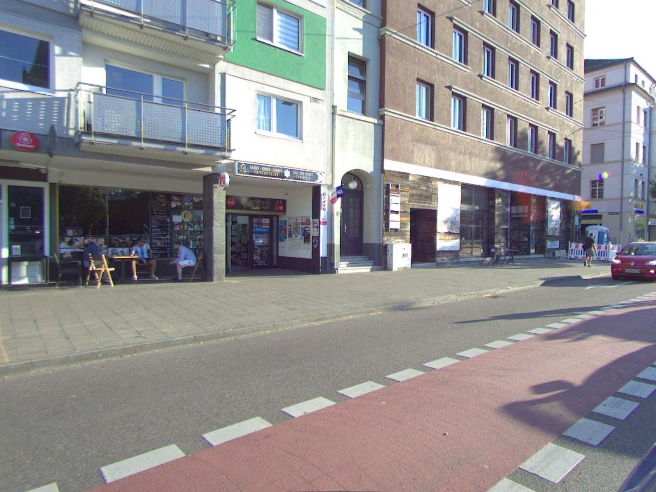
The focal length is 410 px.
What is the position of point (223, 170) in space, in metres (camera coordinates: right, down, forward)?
(-3.09, -2.16, 12.13)

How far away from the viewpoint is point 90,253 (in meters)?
10.8

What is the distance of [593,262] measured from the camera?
2043cm

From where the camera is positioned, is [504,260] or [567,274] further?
[504,260]

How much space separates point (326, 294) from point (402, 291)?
6.55 feet

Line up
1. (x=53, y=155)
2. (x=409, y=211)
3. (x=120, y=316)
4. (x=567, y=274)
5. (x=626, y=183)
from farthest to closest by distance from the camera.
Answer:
(x=626, y=183) → (x=409, y=211) → (x=567, y=274) → (x=53, y=155) → (x=120, y=316)

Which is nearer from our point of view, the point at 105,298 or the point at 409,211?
the point at 105,298

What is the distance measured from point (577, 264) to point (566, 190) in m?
9.22

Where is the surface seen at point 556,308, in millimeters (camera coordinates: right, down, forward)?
(5033, 1322, 8801)

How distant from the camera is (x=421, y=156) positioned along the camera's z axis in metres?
17.6

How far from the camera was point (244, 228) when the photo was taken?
1819cm

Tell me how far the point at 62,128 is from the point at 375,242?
425 inches

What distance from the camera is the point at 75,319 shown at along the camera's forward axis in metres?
7.13

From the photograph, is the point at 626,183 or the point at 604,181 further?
the point at 604,181

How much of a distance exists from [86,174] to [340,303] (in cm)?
878

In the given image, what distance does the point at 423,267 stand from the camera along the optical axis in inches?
661

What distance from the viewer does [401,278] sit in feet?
43.9

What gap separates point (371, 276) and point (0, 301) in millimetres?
9610

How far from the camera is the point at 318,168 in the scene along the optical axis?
1414 cm

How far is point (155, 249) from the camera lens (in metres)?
13.5

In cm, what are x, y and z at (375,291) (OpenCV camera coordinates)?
(125, 113, 1056)

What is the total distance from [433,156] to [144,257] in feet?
40.8

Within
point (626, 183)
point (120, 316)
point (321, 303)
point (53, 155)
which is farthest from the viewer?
point (626, 183)
